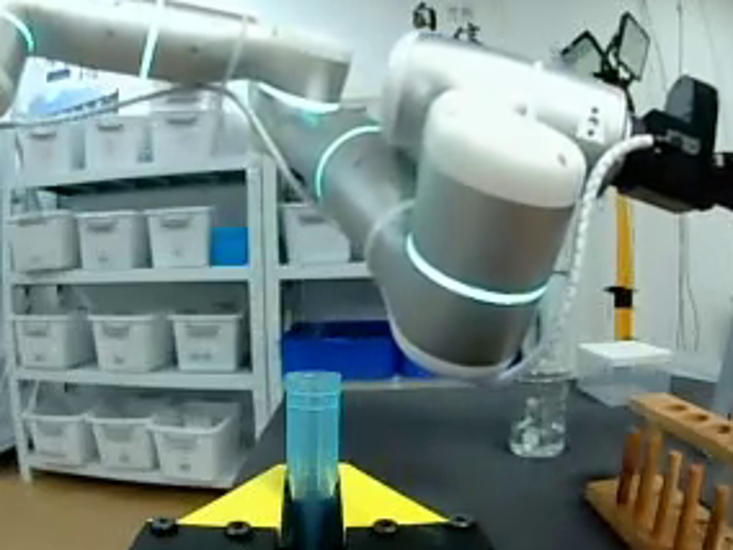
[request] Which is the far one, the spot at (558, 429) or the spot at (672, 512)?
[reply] the spot at (558, 429)
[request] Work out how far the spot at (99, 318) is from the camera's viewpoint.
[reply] approximately 2.01 m
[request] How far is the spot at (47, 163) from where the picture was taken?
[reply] approximately 2.02 m
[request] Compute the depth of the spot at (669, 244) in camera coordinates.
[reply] approximately 2.50 m
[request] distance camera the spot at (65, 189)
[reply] approximately 2.28 m
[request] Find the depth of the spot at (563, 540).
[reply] approximately 0.33 m
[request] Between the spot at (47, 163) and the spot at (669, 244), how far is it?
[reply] approximately 2.98 m
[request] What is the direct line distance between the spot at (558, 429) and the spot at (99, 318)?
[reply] approximately 1.97 m
